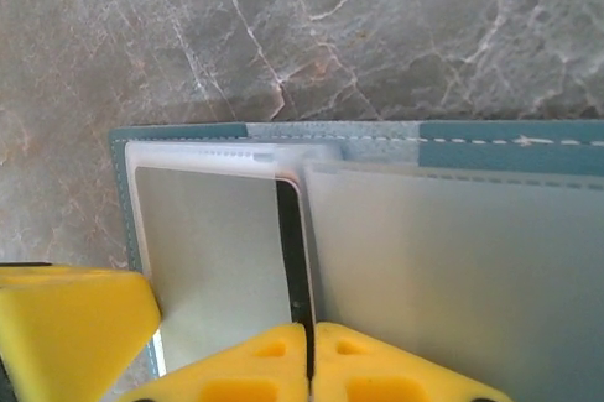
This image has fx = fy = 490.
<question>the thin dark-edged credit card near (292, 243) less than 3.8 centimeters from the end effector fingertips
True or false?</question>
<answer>True.</answer>
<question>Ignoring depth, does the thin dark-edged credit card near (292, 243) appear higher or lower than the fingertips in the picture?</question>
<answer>Higher.</answer>
